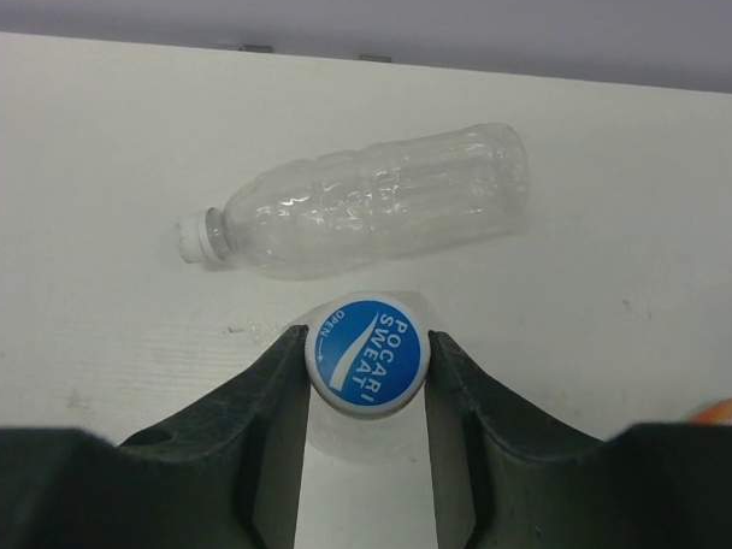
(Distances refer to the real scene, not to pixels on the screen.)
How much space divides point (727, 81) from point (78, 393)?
1.659 feet

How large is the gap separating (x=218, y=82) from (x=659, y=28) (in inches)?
12.02

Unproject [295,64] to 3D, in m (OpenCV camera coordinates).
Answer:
(-0.051, -0.154, 0.382)

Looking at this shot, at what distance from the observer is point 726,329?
33.8 cm

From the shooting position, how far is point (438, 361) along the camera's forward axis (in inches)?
4.65

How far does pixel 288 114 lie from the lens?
1.222 ft

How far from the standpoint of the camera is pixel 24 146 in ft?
1.196

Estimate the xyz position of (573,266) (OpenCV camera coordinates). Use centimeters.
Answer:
(14.0, -0.5, 34.7)

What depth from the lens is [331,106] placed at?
37.5 centimetres

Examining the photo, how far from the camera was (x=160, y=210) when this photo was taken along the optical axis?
0.354 meters

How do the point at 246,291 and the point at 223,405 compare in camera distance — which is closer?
the point at 223,405

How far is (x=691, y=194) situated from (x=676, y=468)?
0.397 metres

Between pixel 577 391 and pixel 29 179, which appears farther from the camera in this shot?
pixel 29 179

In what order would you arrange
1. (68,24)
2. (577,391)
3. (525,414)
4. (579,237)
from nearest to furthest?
(525,414) < (577,391) < (579,237) < (68,24)

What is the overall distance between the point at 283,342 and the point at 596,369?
0.868 ft

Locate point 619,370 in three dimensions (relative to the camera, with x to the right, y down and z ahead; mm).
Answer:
(163, 61, 331)

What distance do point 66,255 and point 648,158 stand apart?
0.406 meters

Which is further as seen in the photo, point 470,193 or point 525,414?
point 470,193

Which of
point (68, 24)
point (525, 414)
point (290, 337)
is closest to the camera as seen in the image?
point (525, 414)

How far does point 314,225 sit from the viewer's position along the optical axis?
330 mm

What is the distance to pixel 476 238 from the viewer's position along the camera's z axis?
0.352 m

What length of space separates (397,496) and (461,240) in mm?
167

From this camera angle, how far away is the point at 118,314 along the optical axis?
0.337 meters
